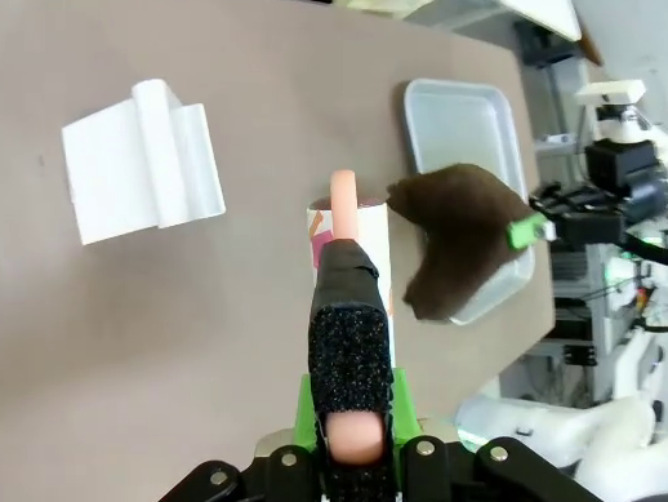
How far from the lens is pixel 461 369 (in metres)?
0.691

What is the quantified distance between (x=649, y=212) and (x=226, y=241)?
407 millimetres

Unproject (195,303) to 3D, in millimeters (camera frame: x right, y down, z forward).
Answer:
(-130, 48, 421)

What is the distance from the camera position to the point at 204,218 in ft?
1.420

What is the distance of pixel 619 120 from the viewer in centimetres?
37.4

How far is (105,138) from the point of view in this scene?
13.21 inches

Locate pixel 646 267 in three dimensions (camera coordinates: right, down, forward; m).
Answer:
(1.313, 0.051, 1.658)

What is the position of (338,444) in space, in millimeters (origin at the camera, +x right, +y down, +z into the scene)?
(1, 48, 109)

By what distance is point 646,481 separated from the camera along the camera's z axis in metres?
0.585

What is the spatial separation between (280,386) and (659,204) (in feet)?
1.394

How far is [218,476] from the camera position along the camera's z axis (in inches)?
3.74

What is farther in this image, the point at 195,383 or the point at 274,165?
the point at 274,165

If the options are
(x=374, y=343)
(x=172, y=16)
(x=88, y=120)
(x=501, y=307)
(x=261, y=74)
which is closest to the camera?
(x=374, y=343)

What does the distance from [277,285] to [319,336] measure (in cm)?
37.7

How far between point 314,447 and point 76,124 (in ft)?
1.139

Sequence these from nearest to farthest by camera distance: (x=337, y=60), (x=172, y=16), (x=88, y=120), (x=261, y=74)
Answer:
(x=88, y=120)
(x=172, y=16)
(x=261, y=74)
(x=337, y=60)

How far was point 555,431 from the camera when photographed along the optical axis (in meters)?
0.768

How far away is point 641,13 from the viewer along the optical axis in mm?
2567

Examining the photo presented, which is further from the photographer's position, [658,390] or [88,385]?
[658,390]

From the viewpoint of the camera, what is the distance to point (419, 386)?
0.626 m

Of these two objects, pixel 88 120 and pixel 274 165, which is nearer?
pixel 88 120

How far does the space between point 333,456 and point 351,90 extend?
52.5cm

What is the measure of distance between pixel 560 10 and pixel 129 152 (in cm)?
137.4
